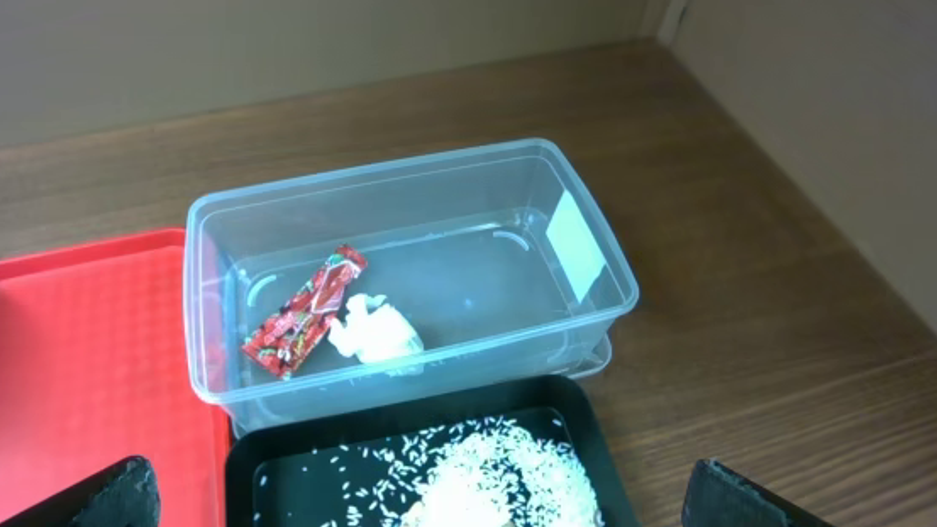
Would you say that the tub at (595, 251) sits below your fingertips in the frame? No.
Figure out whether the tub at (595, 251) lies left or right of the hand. Easy: right.
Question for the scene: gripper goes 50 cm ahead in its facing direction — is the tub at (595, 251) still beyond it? No.
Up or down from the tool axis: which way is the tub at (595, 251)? The gripper should go down.
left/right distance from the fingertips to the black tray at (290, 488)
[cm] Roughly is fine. About 10 cm left.
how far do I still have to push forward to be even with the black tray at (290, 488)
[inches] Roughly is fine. About 9 in, forward only.
